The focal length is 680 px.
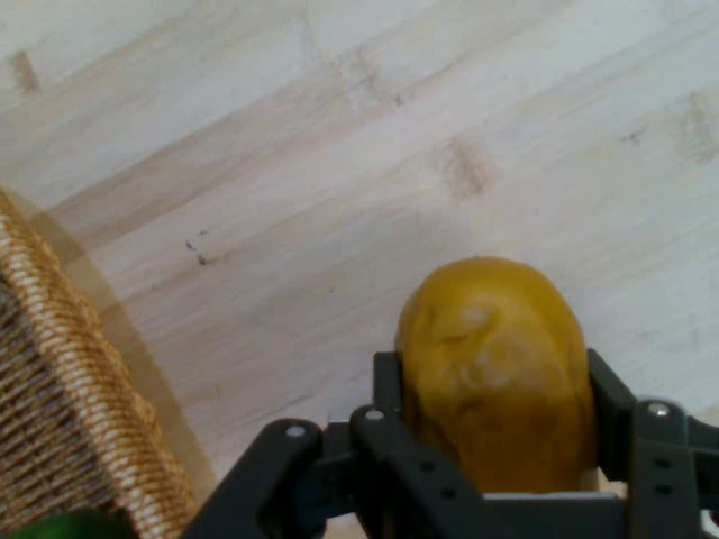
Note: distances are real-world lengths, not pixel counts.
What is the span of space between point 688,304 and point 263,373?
148 millimetres

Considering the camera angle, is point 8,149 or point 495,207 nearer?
point 495,207

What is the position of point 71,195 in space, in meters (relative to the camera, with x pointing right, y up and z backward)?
(-0.116, 0.029, -0.276)

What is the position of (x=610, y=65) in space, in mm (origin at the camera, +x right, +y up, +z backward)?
(88, 71, -240)

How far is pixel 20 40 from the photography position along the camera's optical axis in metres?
0.291

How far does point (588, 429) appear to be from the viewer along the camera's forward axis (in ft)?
0.509

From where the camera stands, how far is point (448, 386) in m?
0.155

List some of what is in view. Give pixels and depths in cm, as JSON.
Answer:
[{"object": "yellow-orange fruit", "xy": [494, 377], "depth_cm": 15.2}]

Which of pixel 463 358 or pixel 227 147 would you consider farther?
pixel 227 147

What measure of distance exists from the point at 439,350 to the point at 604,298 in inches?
3.77

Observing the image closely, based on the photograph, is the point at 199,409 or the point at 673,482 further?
the point at 199,409

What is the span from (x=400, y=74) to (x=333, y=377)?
115mm

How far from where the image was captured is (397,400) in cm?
15.2

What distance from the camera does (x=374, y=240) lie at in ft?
0.817

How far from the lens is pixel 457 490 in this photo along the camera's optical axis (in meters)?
0.102

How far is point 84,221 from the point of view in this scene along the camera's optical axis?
273mm

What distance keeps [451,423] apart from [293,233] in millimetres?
121

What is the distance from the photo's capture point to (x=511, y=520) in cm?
10.6
